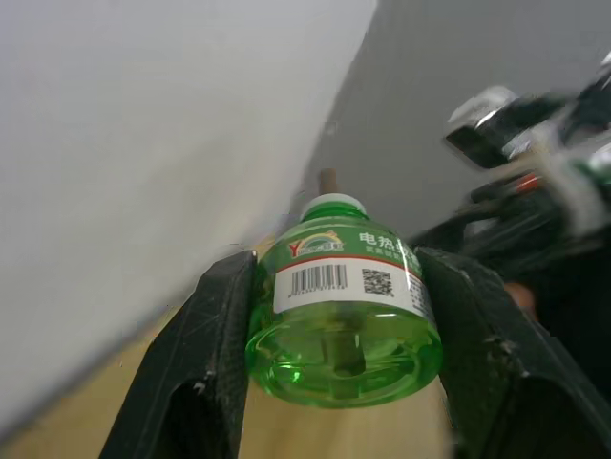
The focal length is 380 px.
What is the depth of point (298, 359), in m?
0.08
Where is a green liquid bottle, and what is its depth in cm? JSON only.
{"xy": [342, 306], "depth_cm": 7.1}
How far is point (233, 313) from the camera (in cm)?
7.0
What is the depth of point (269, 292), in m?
0.08
